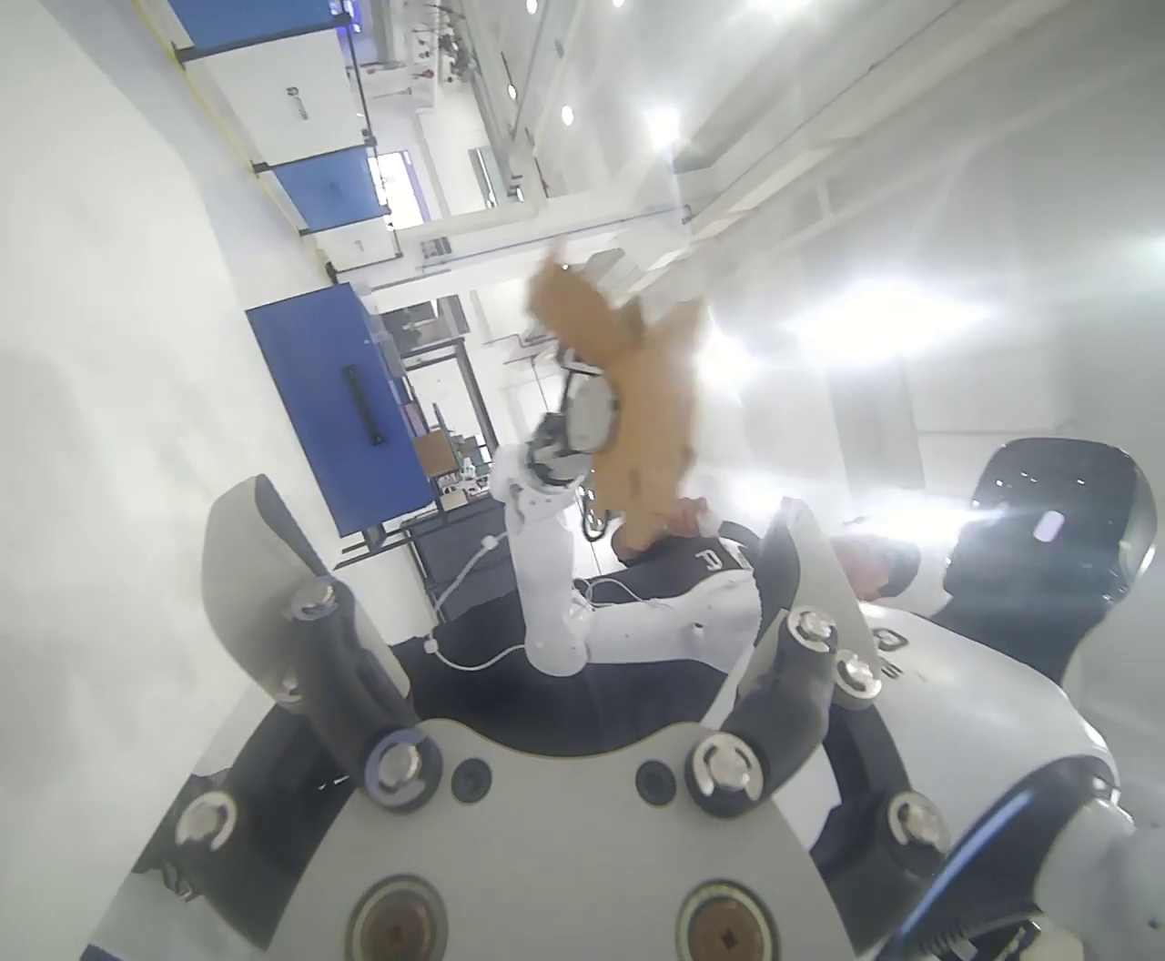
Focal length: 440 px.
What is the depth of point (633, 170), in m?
5.378
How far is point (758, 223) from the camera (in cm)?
518.3
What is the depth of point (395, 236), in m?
5.498
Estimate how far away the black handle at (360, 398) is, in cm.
70.9
